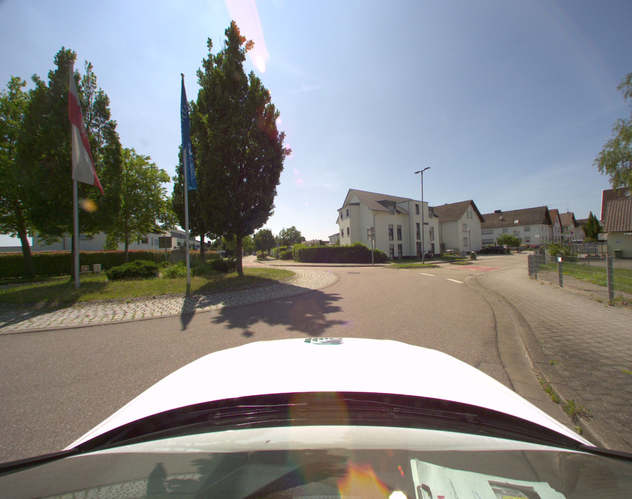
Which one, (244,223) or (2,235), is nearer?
(244,223)

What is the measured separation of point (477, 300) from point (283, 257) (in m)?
35.9

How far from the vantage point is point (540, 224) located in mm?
60649

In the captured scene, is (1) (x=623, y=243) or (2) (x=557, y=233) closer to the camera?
(1) (x=623, y=243)

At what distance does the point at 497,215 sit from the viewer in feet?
234

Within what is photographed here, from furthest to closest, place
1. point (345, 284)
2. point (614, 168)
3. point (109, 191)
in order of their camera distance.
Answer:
point (614, 168), point (109, 191), point (345, 284)

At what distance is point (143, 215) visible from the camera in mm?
22330

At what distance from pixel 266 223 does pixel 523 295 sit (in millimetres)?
9802

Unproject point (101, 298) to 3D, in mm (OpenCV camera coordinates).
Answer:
(-6472, 1458, 6989)

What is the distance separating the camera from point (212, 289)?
8.11m

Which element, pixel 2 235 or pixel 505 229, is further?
pixel 505 229

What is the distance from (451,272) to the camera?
14857mm

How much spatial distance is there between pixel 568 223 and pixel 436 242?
75703mm

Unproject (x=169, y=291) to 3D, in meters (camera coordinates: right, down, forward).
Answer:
(-4.96, 1.41, 7.77)

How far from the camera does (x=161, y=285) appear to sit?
28.0 feet

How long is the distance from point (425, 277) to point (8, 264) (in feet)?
123

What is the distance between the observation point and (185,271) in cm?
1065

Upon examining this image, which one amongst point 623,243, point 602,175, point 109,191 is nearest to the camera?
point 109,191

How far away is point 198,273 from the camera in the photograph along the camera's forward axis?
10.8 m

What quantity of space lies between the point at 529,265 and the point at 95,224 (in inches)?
795

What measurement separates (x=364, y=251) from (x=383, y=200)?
416 inches

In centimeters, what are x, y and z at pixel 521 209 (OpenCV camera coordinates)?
(5726, -1091, 6726)

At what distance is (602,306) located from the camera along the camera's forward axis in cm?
548
